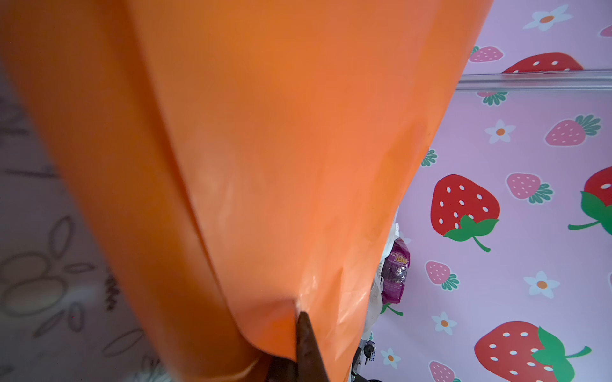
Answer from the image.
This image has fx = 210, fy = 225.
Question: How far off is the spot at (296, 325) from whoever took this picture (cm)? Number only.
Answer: 8.1

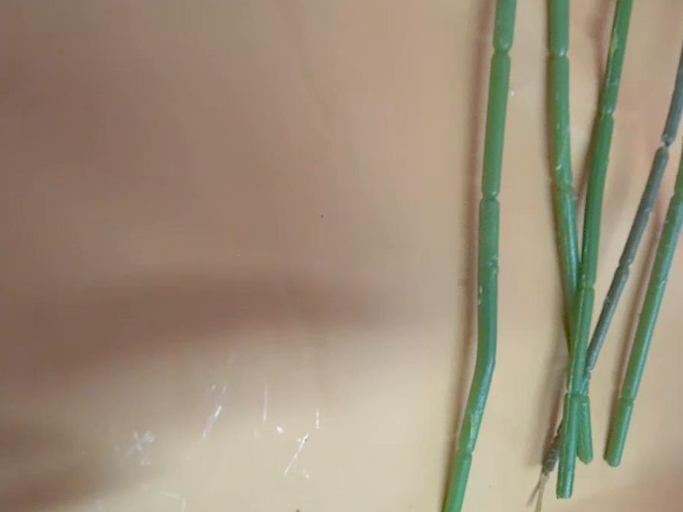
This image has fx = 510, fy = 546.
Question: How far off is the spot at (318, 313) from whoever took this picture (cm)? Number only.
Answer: 13.2

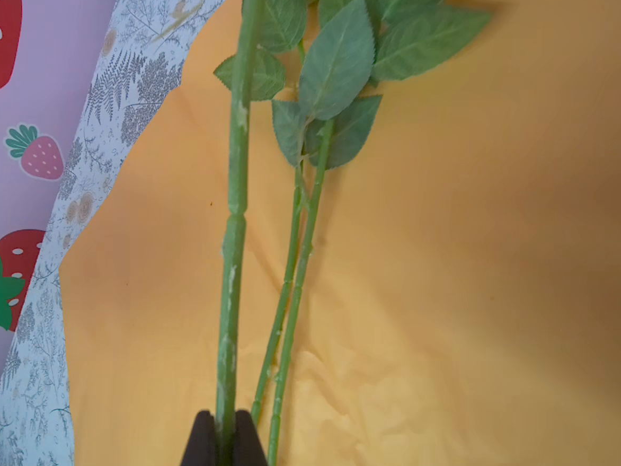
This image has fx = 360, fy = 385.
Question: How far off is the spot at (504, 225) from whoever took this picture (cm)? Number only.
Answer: 17.9

